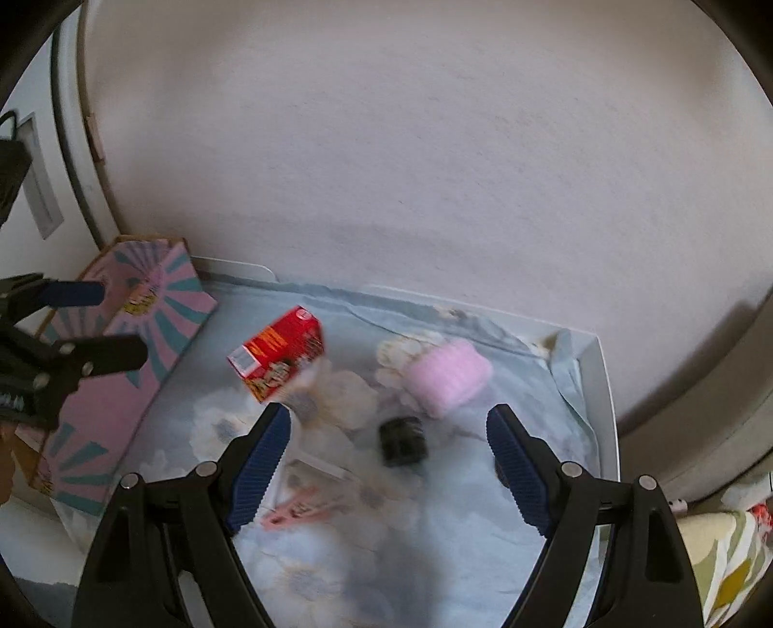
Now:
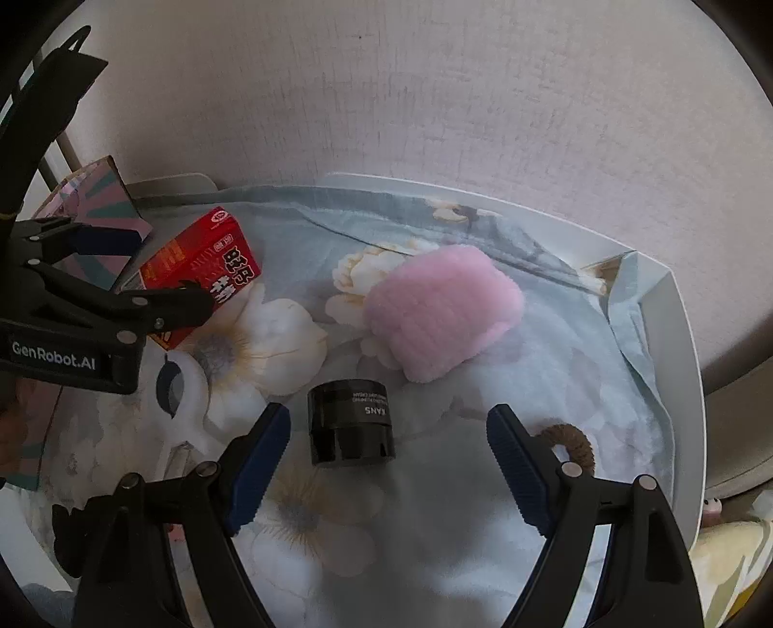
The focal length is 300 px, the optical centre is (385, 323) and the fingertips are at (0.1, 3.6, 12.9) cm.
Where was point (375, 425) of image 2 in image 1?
[418, 439]
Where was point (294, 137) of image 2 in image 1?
[346, 257]
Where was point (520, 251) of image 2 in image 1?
[491, 337]
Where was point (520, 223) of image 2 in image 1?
[492, 319]
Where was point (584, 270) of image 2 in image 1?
[534, 344]
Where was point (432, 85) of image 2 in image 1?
[442, 238]
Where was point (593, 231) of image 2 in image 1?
[540, 320]
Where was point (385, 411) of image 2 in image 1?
[422, 432]
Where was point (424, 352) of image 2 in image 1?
[439, 400]
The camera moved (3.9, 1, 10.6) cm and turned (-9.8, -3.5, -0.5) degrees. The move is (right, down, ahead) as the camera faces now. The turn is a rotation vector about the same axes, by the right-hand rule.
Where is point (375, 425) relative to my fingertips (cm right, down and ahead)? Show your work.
Same point in image 1: (418, 439)
Lens distortion: small
Without the rotation = (418, 439) rotated by (9.8, 3.5, 0.5) degrees = (434, 384)
Parallax in x = 434 − 375 = 59 px
Pixels from centre = 434 − 385 = 49 px
Depth = (focal length × move right − pixels from centre × move ahead) / parallax = (300 × 3.9 − 49 × 10.6) / 59 = (1170 − 519.4) / 59 = 650.6 / 59 = 11.0 cm
Right of the camera ≈ -0.4 cm
Down from the camera ≈ 3.9 cm
Offset = (right, down, depth) − fingertips = (-0.4, 3.9, 11.0) − (0.1, 3.6, 12.9) = (-0.5, 0.3, -1.9) cm
Between the fingers? yes
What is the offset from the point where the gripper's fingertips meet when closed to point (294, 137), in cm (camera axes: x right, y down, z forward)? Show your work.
Same point in image 1: (346, 257)
Lens distortion: too large to triangulate
Depth by eye ≈ 15.9 cm
Right of the camera ≈ -5.8 cm
Down from the camera ≈ -11.9 cm
Offset = (right, down, depth) − fingertips = (-5.8, -11.9, 15.9) − (0.1, 3.6, 12.9) = (-5.9, -15.5, 3.0) cm
Between the fingers? no
